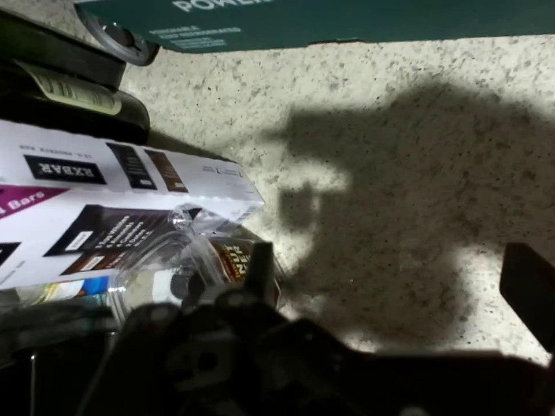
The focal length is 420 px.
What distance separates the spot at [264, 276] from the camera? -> Its depth is about 13.1 centimeters.
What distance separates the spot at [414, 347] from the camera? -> Its depth is about 38.2 centimeters.
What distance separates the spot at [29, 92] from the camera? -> Its depth is about 42.8 centimeters.
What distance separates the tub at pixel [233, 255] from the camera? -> Its depth is about 38.6 centimeters.
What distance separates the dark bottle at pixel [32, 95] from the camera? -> Its depth is about 42.9 centimeters.
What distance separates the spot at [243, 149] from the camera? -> Its depth is about 48.7 centimeters.
